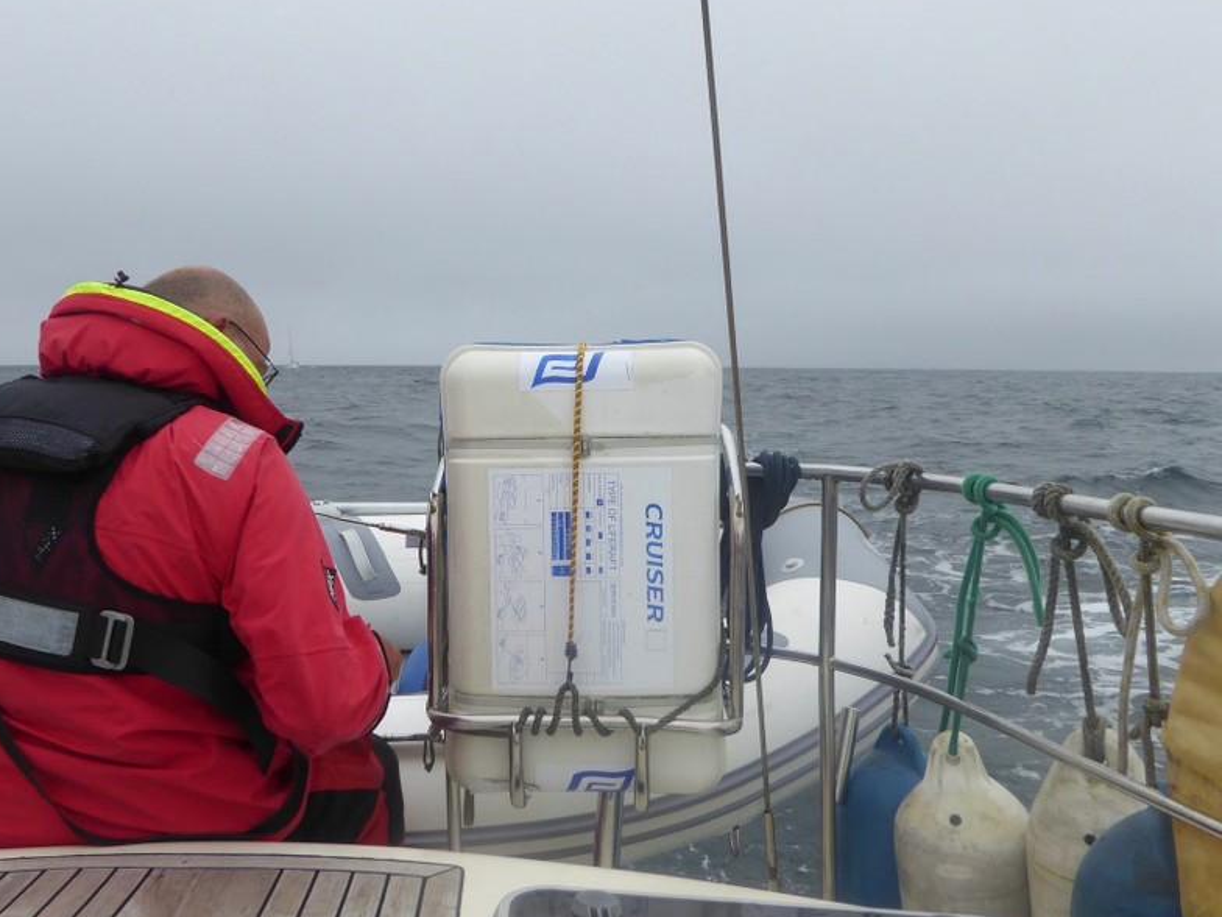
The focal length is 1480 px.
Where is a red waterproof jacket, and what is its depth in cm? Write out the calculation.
Location: (178, 551)
Opposite edges: (127, 836), (220, 336)
Span in the image = sqrt((220 - 127)^2 + (836 - 336)^2) = 509 px
Actual span: about 71.3 cm
Distance = focal length * actual span / span in the image = 1480 * 71.3 / 509 = 207.3 cm
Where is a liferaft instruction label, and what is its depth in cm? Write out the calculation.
Location: (600, 571)
Opposite edges: (580, 473), (586, 693)
Span in the image = sqrt((586 - 580)^2 + (693 - 473)^2) = 220 px
Actual span: about 33.7 cm
Distance = focal length * actual span / span in the image = 1480 * 33.7 / 220 = 226.7 cm
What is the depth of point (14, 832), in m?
2.13
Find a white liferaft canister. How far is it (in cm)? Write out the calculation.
Location: (603, 551)
Opposite edges: (585, 788), (588, 348)
Span in the image = sqrt((588 - 585)^2 + (788 - 348)^2) = 440 px
Actual span: about 67.2 cm
Distance = focal length * actual span / span in the image = 1480 * 67.2 / 440 = 226.0 cm
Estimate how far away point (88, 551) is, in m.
2.02
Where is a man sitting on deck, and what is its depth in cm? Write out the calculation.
Location: (150, 596)
Opposite edges: (94, 287), (197, 835)
Span in the image = sqrt((197 - 94)^2 + (835 - 287)^2) = 558 px
Actual span: about 77.9 cm
Distance = focal length * actual span / span in the image = 1480 * 77.9 / 558 = 206.6 cm
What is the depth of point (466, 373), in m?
2.25
